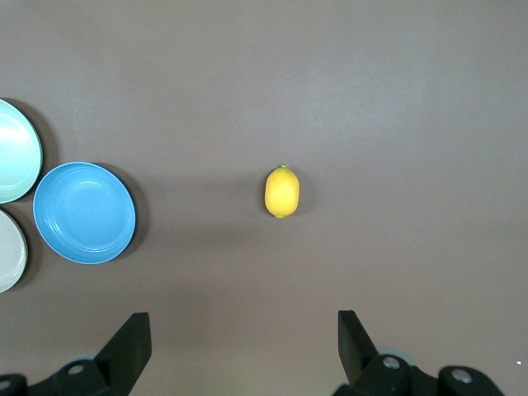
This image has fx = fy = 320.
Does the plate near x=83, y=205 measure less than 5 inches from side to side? Nope
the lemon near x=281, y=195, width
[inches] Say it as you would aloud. Two inches
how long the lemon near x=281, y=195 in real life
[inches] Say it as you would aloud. Three inches
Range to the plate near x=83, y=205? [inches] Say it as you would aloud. Twenty-four inches
